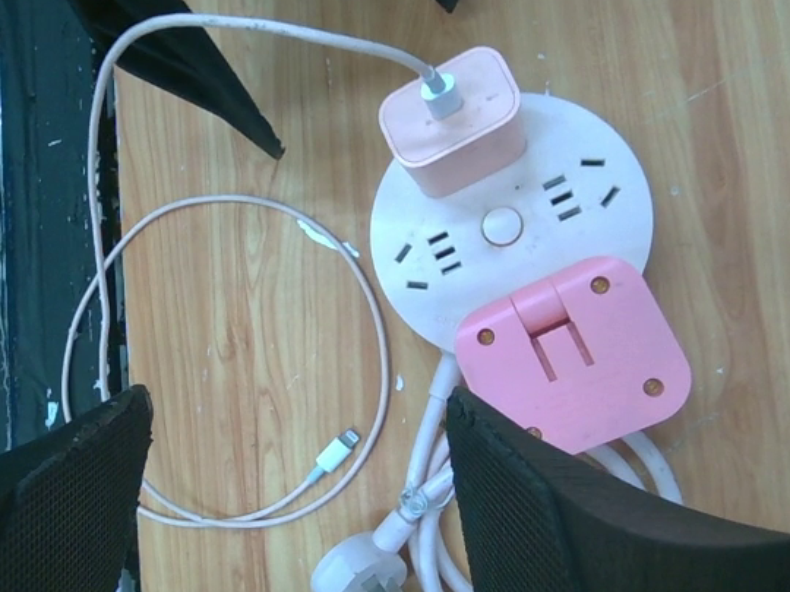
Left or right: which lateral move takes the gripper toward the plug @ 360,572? right
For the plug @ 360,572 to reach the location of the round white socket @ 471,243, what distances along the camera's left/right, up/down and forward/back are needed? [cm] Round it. 4 centimeters right, then 12 centimeters up, then 0 centimeters back
